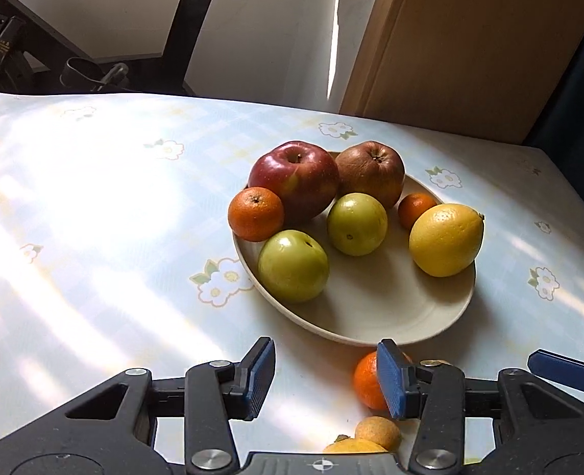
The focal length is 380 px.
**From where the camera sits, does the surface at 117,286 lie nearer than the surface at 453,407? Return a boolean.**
False

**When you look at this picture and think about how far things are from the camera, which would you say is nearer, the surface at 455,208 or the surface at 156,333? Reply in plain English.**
It looks like the surface at 156,333 is nearer.

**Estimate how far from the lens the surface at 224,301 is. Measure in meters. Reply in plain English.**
Somewhere near 0.259 metres.

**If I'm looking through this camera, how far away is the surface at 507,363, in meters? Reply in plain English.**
It's 0.258 metres away.

